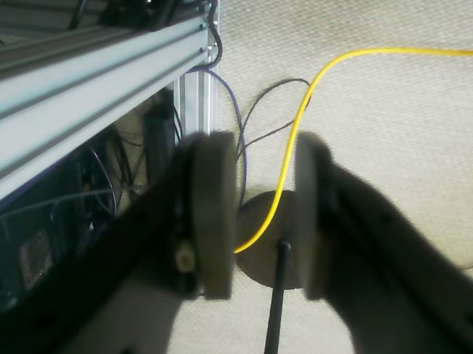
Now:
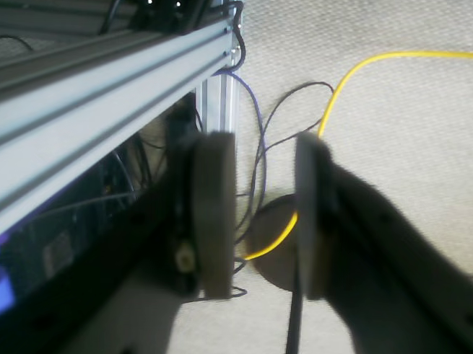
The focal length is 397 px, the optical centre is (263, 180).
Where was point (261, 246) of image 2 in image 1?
[240, 242]
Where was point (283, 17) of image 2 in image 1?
[260, 14]
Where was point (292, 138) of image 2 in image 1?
[272, 135]
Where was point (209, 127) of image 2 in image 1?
[187, 125]
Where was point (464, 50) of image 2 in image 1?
[438, 47]
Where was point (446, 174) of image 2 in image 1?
[423, 169]
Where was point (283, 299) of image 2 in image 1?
[266, 296]
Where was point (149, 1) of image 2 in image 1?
out of view
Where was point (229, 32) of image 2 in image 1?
[204, 29]
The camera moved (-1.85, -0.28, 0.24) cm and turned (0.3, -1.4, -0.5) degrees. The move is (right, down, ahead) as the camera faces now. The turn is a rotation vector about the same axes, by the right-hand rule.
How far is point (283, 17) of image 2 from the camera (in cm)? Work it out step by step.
Match in image 1: (260, 14)
Lens distortion: small
Without the rotation = (260, 14) rotated by (-0.3, 1.4, 0.5) degrees = (271, 16)
Shift in x = 271 − 283 = -12 px
Pixels from centre = 271 − 263 = 8 px
Depth = (focal length × move right − pixels from centre × move ahead) ÷ shift = (397 × (-1.85) − 8 × 0.24) ÷ (-12) = (-734.45 − 1.92) ÷ (-12) = -736.37 ÷ (-12) = 61.4 cm
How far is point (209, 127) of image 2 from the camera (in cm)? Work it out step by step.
Match in image 1: (187, 125)
Lens distortion: small
Without the rotation = (187, 125) rotated by (-0.3, 1.4, 0.5) degrees = (198, 127)
Shift in x = 198 − 209 = -11 px
Pixels from centre = 198 − 263 = -65 px
Depth = (focal length × move right − pixels from centre × move ahead) ÷ shift = (397 × (-1.85) − (-65) × 0.24) ÷ (-11) = (-734.45 − (-15.6)) ÷ (-11) = -718.85 ÷ (-11) = 65.4 cm
